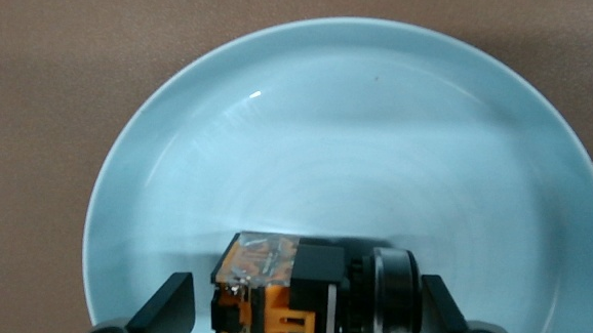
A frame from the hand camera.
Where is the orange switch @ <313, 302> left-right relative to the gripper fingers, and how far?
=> right: 0.5 centimeters
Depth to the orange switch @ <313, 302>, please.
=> about 12.3 centimeters
